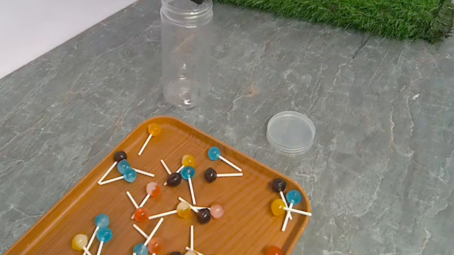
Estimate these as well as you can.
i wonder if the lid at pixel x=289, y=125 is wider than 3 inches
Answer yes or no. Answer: no
